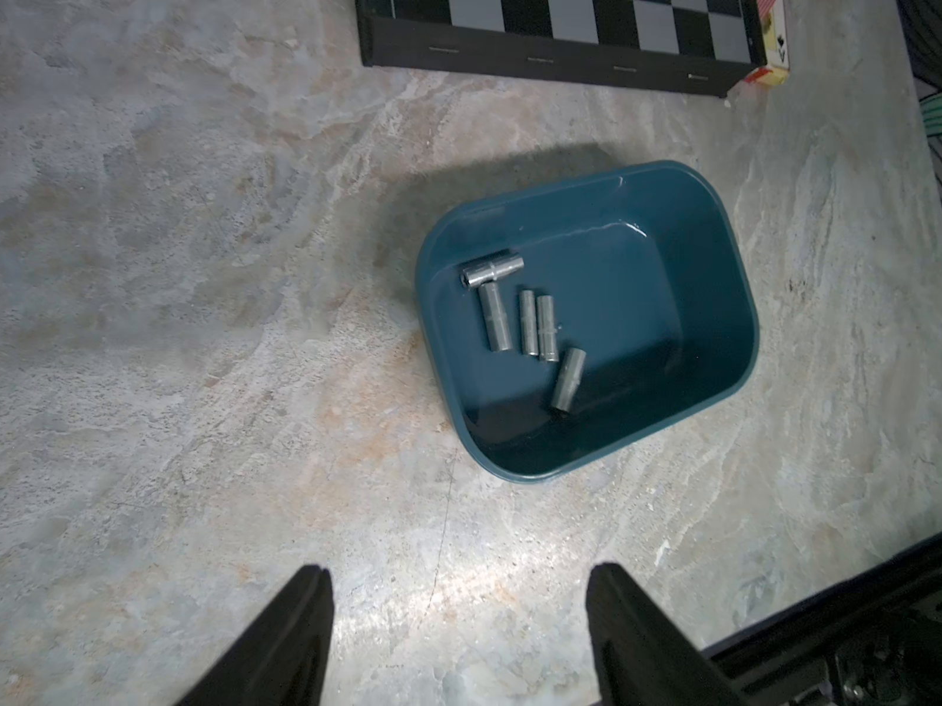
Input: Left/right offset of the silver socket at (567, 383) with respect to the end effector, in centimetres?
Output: It comes to 8.2 cm to the right.
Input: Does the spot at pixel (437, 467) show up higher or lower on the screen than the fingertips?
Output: The spot at pixel (437, 467) is higher in the image.
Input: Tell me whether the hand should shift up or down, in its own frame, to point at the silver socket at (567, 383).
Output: Shift down.
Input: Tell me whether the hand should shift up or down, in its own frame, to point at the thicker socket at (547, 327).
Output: Shift down.
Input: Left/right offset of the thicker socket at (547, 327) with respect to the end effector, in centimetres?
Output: It comes to 6.7 cm to the right.
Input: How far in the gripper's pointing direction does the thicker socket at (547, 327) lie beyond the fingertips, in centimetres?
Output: Looks like 21.9 cm.
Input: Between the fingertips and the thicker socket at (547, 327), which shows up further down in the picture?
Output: In the picture, the fingertips appear further down.
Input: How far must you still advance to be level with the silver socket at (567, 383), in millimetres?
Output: 200 mm in the pointing direction.
